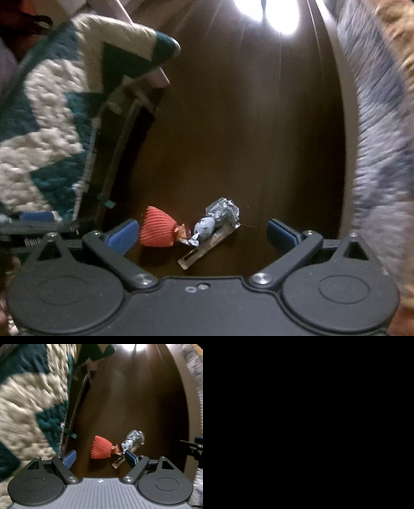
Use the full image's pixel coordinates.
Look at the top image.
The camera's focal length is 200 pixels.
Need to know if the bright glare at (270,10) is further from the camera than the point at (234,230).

Yep

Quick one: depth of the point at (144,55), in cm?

39.2 centimeters.

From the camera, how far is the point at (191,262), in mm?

Somewhere near 437 millimeters.

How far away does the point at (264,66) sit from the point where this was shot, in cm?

About 56.6 centimeters from the camera.

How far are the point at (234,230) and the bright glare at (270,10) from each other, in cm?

It's about 90.8 centimeters.

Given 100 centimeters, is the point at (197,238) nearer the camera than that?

Yep

